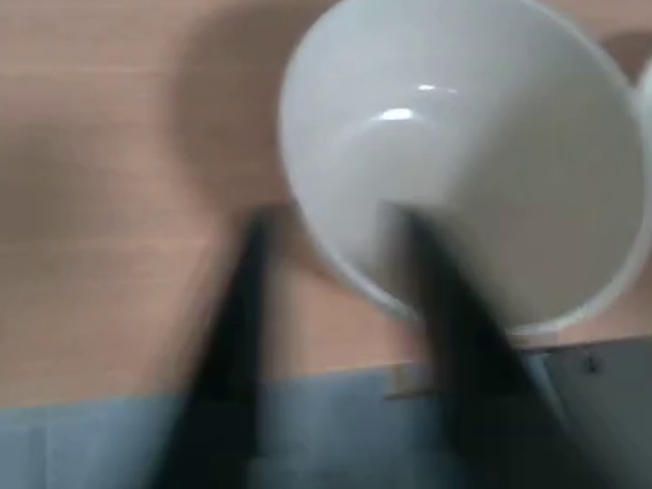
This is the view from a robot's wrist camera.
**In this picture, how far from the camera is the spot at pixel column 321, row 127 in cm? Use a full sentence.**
The spot at pixel column 321, row 127 is at a depth of 26 centimetres.

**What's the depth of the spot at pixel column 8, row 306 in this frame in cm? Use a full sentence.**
The range from the camera to the spot at pixel column 8, row 306 is 25 centimetres.

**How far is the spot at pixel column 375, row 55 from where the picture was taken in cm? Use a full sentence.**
Relative to the camera, the spot at pixel column 375, row 55 sits at a depth of 26 centimetres.

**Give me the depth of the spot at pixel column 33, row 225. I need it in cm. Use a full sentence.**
Along the camera's viewing axis, the spot at pixel column 33, row 225 is 26 centimetres out.

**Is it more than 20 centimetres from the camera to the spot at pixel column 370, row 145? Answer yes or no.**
yes

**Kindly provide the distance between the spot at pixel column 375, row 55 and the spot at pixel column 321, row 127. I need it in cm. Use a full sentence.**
Taking depth into account, the spot at pixel column 375, row 55 and the spot at pixel column 321, row 127 are 4 centimetres apart.

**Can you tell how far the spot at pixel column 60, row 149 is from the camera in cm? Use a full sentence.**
The range from the camera to the spot at pixel column 60, row 149 is 28 centimetres.

